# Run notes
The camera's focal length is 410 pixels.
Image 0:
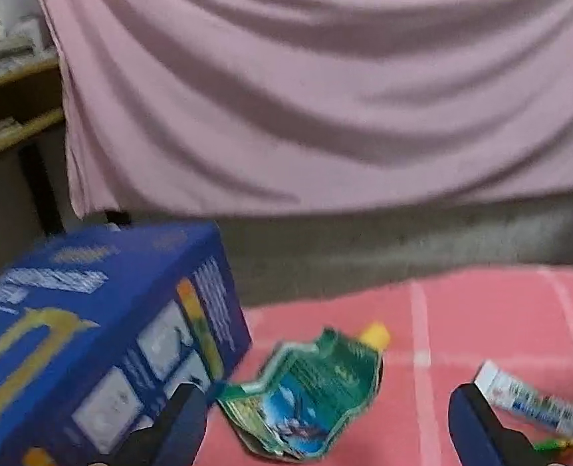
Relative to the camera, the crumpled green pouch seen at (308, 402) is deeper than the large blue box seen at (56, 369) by 2.7 inches.
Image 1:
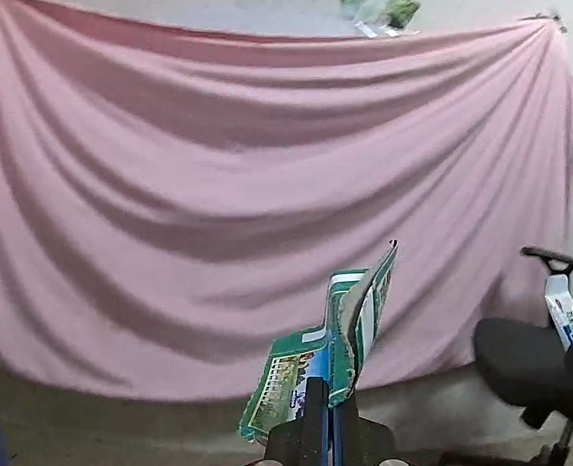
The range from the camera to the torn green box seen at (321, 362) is 4.8 inches.
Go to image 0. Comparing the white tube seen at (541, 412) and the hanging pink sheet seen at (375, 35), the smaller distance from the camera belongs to the white tube.
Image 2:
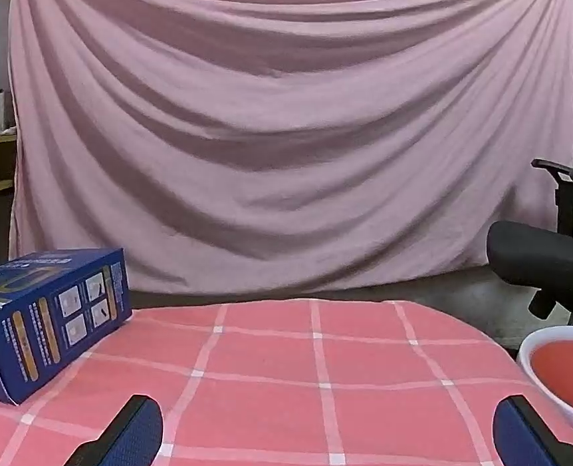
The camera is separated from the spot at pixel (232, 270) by 45.7 inches.
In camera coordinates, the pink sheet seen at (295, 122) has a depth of 42.7 inches.
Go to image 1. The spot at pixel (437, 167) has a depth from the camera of 40.7 inches.
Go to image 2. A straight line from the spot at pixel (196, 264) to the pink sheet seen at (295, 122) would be 18.9 inches long.
